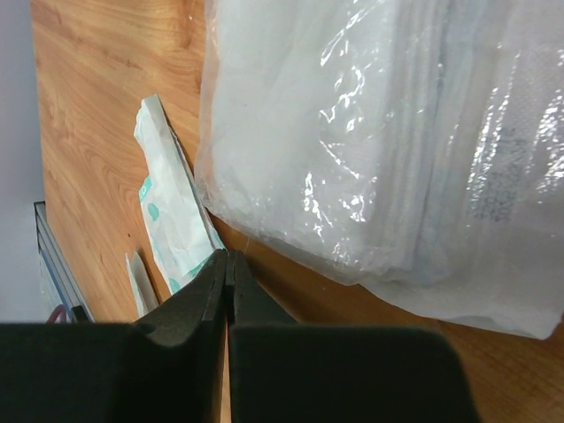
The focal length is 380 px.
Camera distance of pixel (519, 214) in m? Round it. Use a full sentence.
Pixel (519, 214) has a depth from the camera of 0.08 metres.
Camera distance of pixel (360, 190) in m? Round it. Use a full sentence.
Pixel (360, 190) has a depth from the camera of 0.08 metres.
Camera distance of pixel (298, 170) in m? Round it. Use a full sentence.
Pixel (298, 170) has a depth from the camera of 0.10 metres.
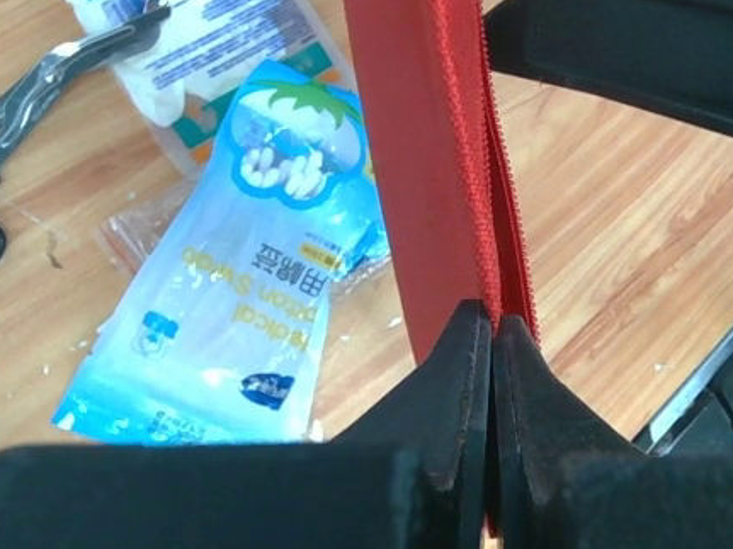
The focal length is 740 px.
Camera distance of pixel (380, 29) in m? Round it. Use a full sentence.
Pixel (380, 29) has a depth from the camera of 0.15 metres.
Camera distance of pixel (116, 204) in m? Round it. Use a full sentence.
Pixel (116, 204) has a depth from the camera of 0.33 metres.
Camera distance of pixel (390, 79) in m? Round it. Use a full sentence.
Pixel (390, 79) has a depth from the camera of 0.15 metres.
